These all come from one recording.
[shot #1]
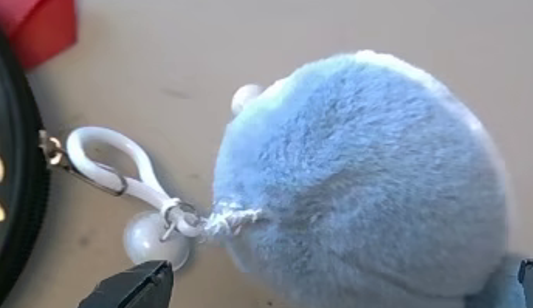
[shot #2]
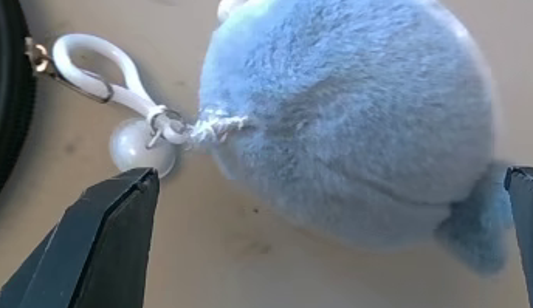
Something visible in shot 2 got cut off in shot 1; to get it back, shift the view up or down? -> down
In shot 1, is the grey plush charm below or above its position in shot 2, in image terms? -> below
